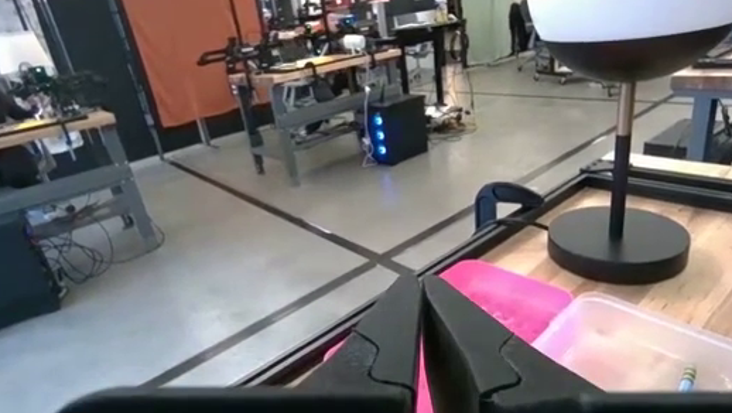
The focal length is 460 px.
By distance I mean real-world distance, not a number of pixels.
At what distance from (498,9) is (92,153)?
4.73 metres

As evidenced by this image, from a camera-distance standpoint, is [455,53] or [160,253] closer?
[160,253]

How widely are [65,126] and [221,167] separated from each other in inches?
90.48

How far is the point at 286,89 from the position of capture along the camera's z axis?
3.68m

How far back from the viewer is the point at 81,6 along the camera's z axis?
12.743 ft

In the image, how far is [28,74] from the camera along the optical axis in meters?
2.31

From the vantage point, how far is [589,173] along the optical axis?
74.5cm

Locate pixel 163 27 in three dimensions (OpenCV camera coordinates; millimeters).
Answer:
(-1727, -1523, 3992)

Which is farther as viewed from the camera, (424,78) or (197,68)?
(424,78)

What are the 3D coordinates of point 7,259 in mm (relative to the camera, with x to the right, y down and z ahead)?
(-1747, 260, 2272)

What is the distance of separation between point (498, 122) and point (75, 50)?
151.20 inches

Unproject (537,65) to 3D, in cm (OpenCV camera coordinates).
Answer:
(235.3, -192.3, 621.7)

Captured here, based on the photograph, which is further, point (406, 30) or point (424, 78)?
point (424, 78)

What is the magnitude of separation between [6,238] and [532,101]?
4866mm

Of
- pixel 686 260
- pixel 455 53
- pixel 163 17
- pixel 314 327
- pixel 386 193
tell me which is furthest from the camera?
pixel 455 53

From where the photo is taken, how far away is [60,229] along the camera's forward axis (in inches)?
106.47

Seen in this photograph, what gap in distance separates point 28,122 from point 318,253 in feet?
5.05

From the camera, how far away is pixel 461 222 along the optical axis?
265.0 cm

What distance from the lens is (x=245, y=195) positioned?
364.2 cm

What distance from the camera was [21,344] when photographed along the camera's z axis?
2.15m

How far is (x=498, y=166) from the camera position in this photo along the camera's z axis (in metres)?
3.43

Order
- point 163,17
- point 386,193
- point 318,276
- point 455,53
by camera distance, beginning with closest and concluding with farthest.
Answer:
point 318,276 → point 386,193 → point 163,17 → point 455,53

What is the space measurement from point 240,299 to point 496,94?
171.62 inches
